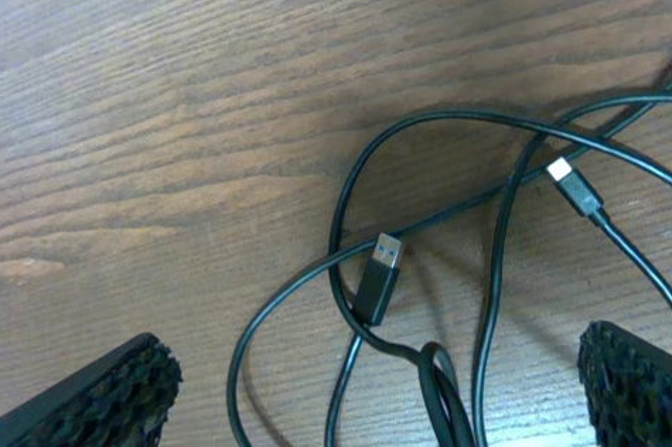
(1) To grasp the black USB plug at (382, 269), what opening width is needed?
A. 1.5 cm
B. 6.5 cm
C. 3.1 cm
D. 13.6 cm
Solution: A
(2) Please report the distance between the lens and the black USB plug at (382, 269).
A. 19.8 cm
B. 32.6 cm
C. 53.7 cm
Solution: A
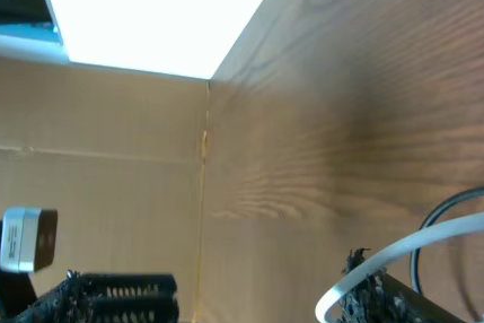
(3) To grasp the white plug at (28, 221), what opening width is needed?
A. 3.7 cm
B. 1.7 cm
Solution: A
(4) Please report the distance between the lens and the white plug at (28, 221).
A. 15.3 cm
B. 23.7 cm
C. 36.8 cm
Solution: B
